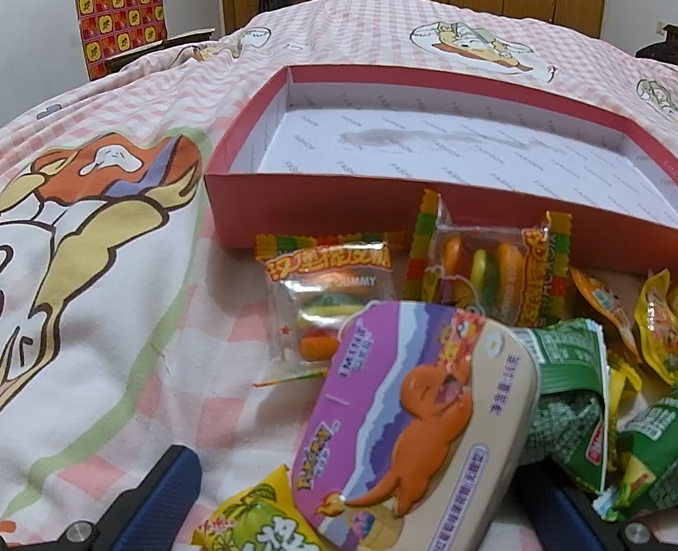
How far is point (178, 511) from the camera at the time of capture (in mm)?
74

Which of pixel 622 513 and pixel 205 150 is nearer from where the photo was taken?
pixel 622 513

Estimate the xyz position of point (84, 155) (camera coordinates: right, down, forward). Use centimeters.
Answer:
(-17.0, -8.9, 20.7)

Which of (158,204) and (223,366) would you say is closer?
(223,366)

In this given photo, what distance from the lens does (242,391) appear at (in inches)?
4.12

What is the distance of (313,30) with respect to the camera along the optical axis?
0.63 metres

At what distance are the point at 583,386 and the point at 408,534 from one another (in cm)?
5.4

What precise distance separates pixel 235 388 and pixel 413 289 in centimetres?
6.1

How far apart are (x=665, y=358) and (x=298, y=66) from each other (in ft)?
0.90

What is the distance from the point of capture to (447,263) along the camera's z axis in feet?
0.38

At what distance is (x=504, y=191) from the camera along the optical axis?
0.397 ft

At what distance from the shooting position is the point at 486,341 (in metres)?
0.07

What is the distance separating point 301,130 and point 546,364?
0.20 meters

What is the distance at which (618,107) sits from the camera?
0.38 metres

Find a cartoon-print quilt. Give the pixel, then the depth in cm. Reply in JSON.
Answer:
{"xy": [62, 303], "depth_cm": 12.4}

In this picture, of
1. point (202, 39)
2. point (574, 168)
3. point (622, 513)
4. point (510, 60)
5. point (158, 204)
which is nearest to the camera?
point (622, 513)

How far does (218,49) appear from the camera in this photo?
665mm

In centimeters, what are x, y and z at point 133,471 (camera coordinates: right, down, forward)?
(-5.6, 4.9, 8.1)
